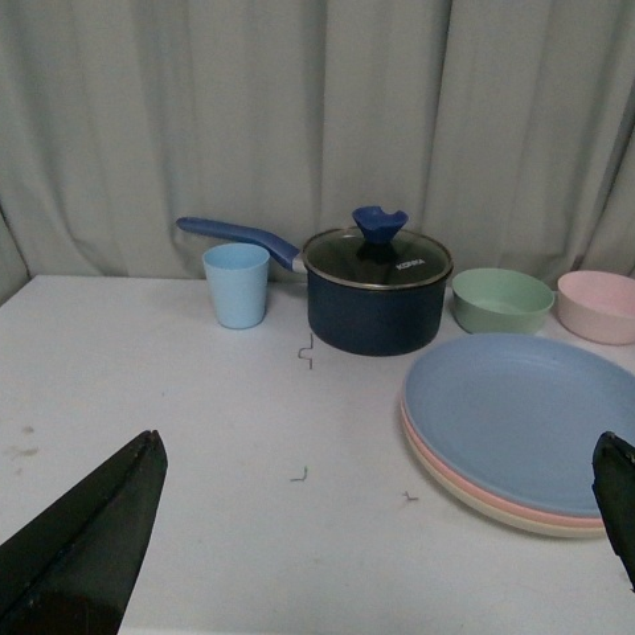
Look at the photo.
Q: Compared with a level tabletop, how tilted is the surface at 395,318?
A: 84°
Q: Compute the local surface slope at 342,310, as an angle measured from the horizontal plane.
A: 83°
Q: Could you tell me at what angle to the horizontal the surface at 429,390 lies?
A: 39°
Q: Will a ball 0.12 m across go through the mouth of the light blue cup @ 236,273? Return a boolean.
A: false
